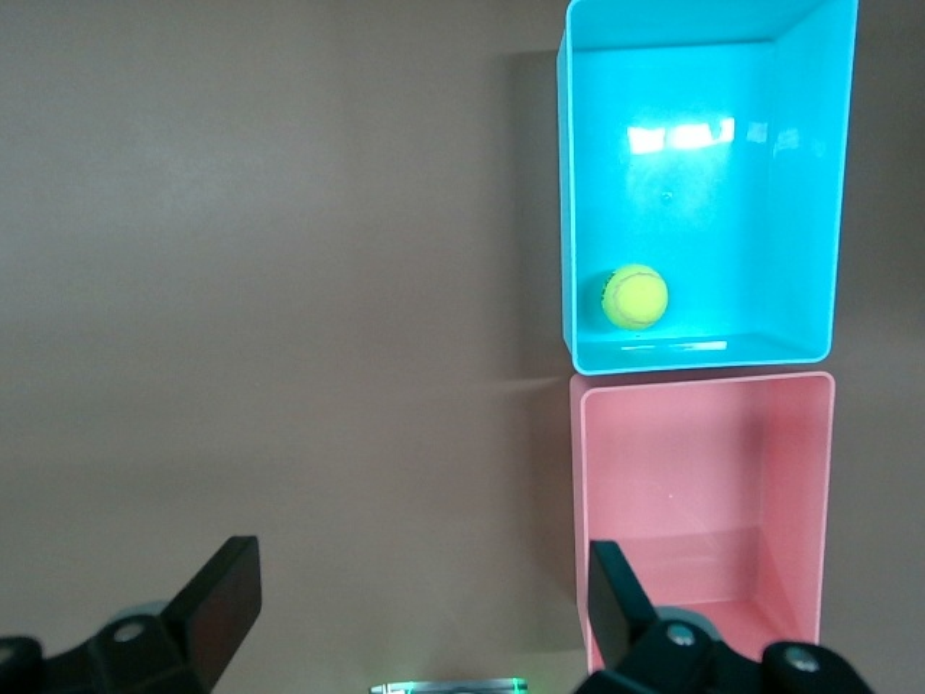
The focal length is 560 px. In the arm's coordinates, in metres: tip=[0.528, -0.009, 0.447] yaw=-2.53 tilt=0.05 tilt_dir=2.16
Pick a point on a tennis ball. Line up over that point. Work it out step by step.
Tennis ball: at (633, 300)
Spot straight below the gripper: (452, 335)
Offset right in the image ≈ 0.179 m
Offset up in the image ≈ 0.041 m
Image right, in the arm's axes = (cos(yaw), sin(yaw)) = (cos(-2.53), sin(-2.53)) = (-0.819, -0.574)
Image up, in the arm's axes = (-sin(yaw), cos(yaw)) = (0.574, -0.819)
Move = offset right * image right + offset up * image up = 0.179 * (-0.819, -0.574) + 0.041 * (0.574, -0.819) = (-0.123, -0.136) m
Goal = tip + move = (0.528, -0.009) + (-0.123, -0.136) = (0.405, -0.145) m
Distance to move = sqrt((-0.123)^2 + (-0.136)^2) = 0.183 m
Lined up before moving (within 0.02 m)? 0.183 >= 0.02, so no
